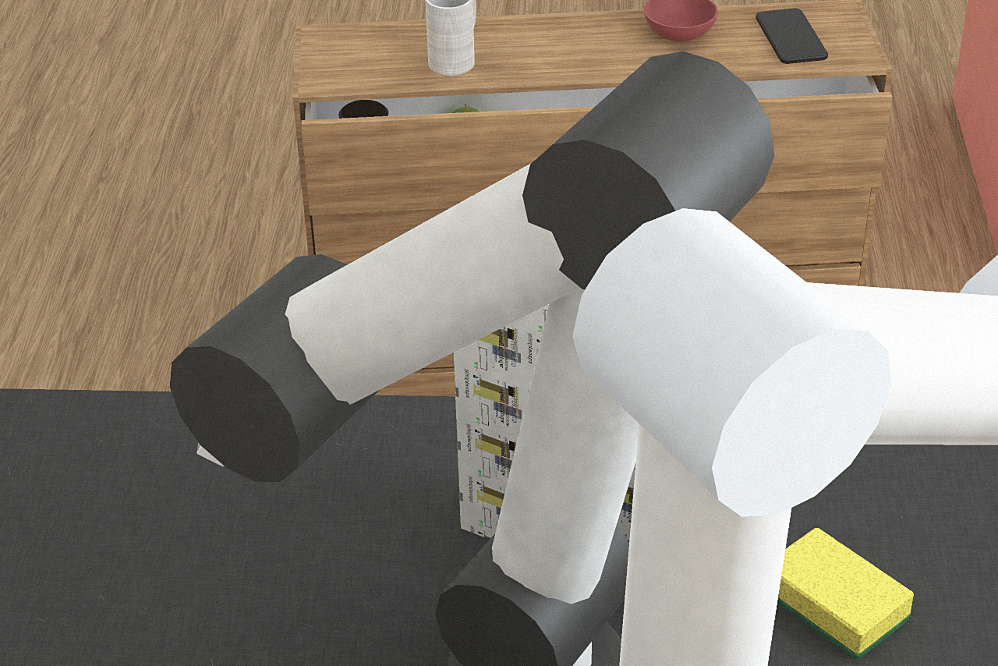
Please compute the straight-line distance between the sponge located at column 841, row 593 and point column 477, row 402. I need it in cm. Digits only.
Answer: 33
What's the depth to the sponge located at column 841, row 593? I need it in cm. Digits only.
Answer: 148
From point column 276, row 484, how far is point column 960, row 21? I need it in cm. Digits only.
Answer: 294
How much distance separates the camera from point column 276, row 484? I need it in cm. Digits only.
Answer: 164
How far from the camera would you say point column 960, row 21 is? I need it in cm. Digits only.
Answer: 416
